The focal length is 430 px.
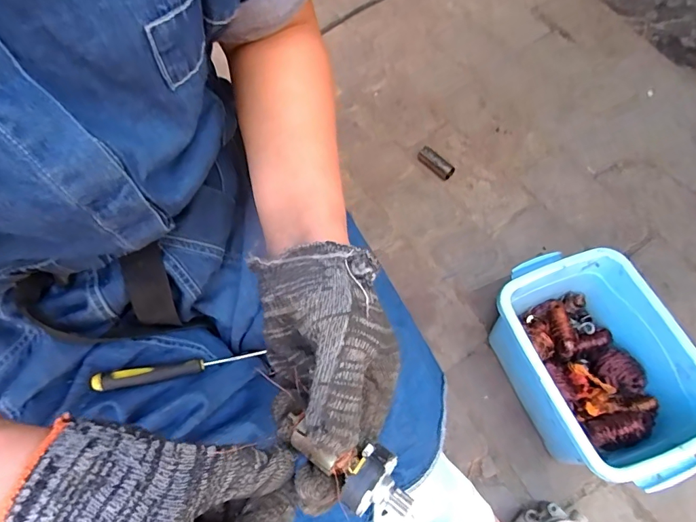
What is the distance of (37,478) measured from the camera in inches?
6.65

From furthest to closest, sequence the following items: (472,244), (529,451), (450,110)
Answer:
1. (450,110)
2. (472,244)
3. (529,451)

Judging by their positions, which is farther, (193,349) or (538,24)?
(538,24)

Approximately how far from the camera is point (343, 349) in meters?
0.216

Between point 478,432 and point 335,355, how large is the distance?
0.515 meters

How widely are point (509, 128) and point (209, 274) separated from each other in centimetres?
72.4

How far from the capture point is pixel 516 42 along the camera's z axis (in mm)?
1000

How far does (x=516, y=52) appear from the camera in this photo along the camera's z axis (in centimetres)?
98.8

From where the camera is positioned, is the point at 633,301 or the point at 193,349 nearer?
the point at 193,349

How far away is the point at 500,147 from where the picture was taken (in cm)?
86.7

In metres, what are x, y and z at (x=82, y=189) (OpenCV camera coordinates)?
(-0.130, -0.034, 0.214)

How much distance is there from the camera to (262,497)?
0.210 m

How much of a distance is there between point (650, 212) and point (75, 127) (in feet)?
2.917

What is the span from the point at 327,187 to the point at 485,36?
91.2cm

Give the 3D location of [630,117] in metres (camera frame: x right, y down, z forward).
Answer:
(0.582, -0.293, 0.896)

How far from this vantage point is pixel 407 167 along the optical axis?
861 millimetres

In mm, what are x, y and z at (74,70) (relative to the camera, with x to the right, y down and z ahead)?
(-132, -91, 216)

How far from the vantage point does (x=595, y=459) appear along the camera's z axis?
462 mm

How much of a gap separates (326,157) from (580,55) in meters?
0.929

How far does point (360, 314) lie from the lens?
22.8 centimetres

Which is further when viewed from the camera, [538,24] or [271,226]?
[538,24]

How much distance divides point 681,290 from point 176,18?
2.607 feet

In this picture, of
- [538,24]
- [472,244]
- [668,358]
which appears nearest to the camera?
[668,358]
